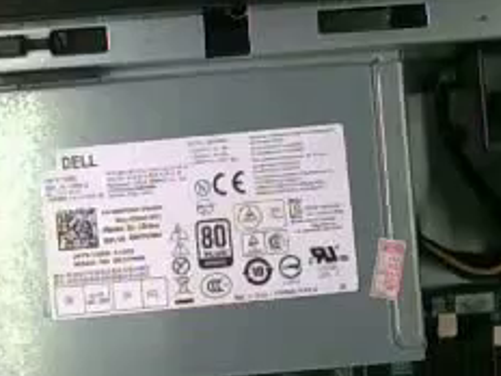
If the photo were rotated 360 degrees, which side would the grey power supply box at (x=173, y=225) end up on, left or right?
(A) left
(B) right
A
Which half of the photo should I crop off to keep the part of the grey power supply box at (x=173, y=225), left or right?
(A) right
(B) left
A
